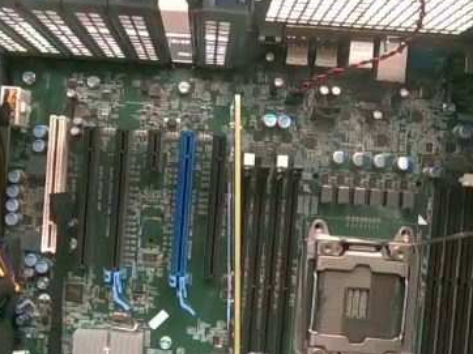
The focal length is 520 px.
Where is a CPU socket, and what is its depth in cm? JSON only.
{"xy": [357, 284], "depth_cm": 33.0}
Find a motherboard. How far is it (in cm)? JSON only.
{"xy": [357, 183], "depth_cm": 33.2}
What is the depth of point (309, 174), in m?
0.333
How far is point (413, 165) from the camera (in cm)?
33.1
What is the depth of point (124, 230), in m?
0.332
